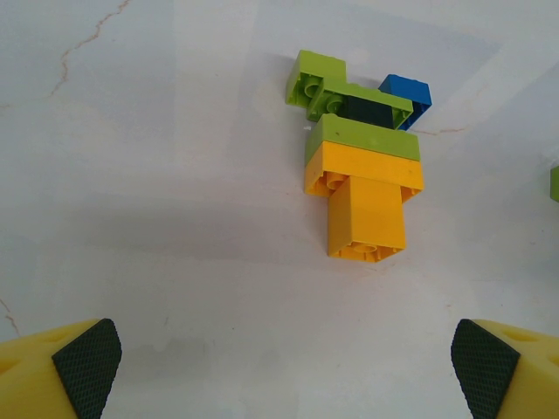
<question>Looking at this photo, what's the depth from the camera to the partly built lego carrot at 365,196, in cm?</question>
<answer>18.4 cm</answer>
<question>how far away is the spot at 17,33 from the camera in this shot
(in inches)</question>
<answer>8.0 in</answer>
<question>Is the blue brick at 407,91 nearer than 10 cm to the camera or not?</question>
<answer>no</answer>
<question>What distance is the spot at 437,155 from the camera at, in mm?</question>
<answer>255 mm</answer>
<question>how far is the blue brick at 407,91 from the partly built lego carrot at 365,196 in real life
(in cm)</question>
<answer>9.3 cm</answer>
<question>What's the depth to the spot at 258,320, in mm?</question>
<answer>175 mm</answer>
